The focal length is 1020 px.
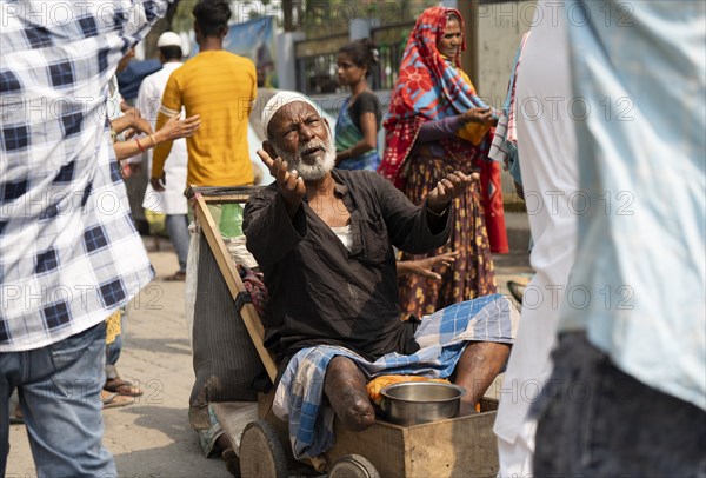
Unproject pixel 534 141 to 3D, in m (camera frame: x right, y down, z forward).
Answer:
(0.50, -0.26, 2.78)

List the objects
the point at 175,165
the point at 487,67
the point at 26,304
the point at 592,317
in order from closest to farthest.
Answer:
the point at 592,317, the point at 26,304, the point at 175,165, the point at 487,67

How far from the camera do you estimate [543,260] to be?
8.84ft

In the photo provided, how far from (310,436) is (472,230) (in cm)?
261

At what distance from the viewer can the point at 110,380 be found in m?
5.80

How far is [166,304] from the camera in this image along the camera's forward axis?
8.81m

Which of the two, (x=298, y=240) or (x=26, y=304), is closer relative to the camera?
(x=26, y=304)

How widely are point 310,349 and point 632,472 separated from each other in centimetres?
201

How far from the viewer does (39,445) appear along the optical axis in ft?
8.80

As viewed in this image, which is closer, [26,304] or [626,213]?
[626,213]

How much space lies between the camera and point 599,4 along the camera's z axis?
2.00 meters

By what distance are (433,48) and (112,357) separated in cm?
261

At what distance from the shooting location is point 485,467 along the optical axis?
11.6 feet

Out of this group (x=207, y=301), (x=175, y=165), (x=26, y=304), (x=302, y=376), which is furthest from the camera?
(x=175, y=165)

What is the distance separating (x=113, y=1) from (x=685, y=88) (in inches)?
58.4

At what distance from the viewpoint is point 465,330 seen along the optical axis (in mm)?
4020

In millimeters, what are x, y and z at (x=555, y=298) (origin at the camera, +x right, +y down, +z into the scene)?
(521, 153, 2621)

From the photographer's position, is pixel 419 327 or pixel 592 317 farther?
pixel 419 327

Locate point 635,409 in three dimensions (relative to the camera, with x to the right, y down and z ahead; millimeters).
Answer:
(539, 324, 1944)

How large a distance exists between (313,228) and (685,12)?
2323 mm

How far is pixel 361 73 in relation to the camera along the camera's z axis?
742 cm

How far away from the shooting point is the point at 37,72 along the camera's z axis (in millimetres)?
2559

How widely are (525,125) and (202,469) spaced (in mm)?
2523
